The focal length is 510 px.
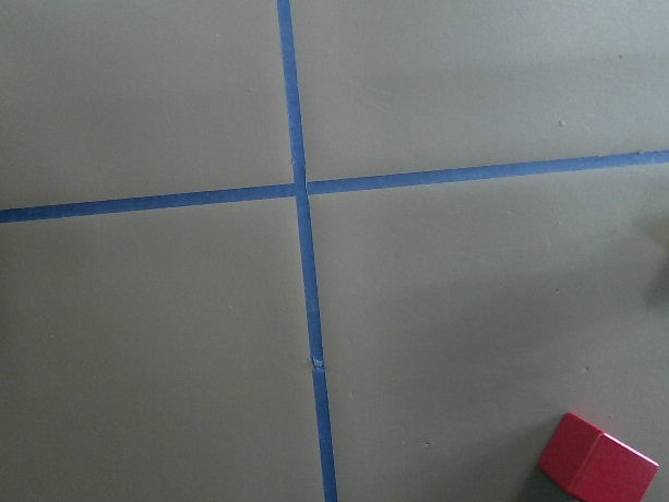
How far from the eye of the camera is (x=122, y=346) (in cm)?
37.8

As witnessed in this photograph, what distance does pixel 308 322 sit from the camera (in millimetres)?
384

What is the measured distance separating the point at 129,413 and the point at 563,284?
1.127 ft

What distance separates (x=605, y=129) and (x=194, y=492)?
1.374 ft

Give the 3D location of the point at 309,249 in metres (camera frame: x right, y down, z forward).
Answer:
(-0.019, -0.001, 0.385)

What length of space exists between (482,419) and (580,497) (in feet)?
0.261

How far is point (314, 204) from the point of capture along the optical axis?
0.386m

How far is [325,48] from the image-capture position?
390 millimetres

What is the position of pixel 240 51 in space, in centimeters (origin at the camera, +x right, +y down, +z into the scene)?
(-7.1, -15.1, 38.6)

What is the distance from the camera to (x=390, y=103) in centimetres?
39.1

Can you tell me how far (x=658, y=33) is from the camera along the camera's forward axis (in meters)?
0.400

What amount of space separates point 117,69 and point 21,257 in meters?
0.158

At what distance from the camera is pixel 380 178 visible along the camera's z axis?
0.389 metres

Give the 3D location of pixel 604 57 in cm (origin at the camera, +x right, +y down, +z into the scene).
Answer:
(21.1, -15.1, 39.8)

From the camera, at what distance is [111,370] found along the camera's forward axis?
0.377 metres

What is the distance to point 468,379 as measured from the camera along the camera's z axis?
387 millimetres

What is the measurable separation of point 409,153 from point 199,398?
24.5 cm

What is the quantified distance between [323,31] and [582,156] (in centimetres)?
22.2
